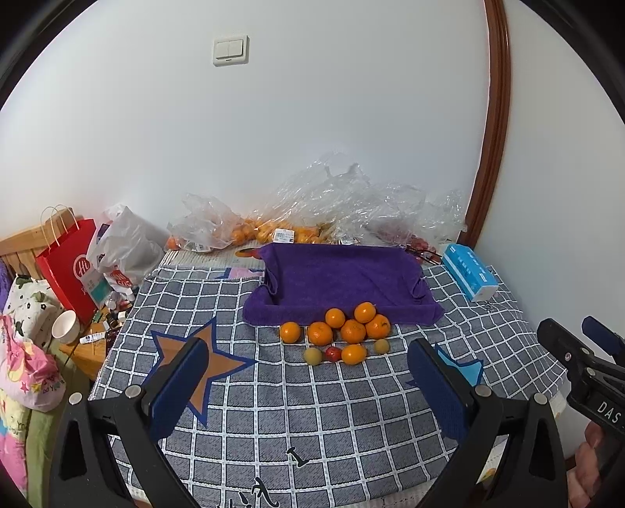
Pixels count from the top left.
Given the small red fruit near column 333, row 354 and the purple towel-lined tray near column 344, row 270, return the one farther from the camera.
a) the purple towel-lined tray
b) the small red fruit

a

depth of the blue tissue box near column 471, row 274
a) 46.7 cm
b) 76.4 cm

a

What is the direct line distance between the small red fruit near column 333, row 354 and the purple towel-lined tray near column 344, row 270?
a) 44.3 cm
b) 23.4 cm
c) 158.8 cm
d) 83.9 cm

b

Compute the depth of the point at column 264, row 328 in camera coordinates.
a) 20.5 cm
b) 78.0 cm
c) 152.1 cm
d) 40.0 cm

d

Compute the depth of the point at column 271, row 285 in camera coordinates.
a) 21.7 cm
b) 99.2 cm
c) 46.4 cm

c

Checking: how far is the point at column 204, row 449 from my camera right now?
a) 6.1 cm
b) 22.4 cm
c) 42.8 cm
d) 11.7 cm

b

